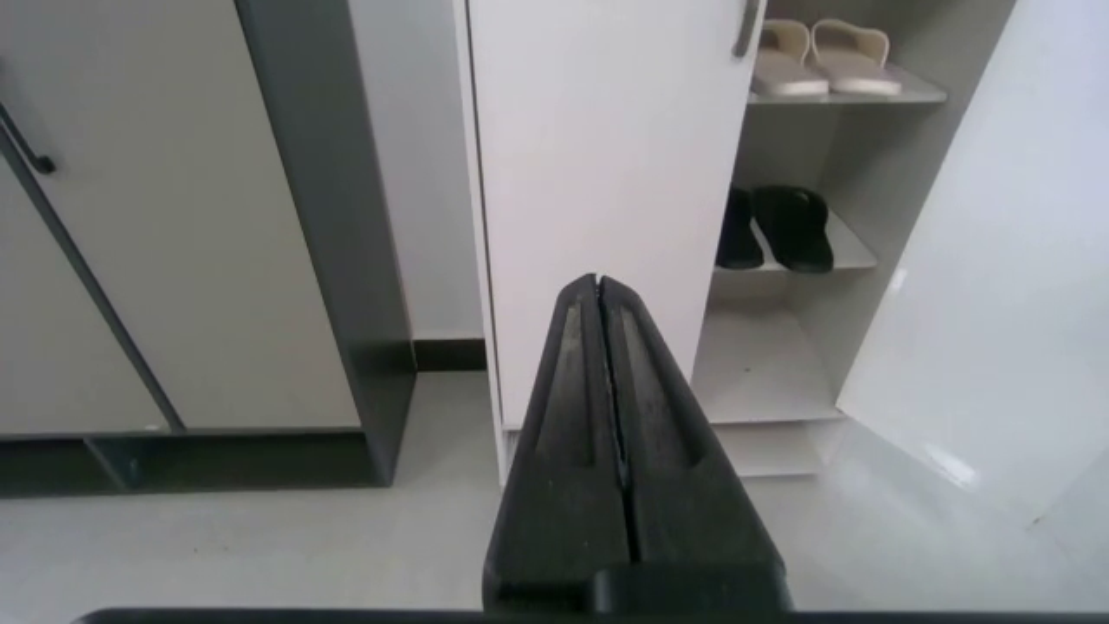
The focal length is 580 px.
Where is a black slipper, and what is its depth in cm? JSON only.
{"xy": [791, 208], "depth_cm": 78.4}
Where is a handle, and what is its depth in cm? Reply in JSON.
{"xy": [44, 165], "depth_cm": 55.0}
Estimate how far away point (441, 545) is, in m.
0.812
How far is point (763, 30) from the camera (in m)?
0.647
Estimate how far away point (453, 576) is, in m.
0.782
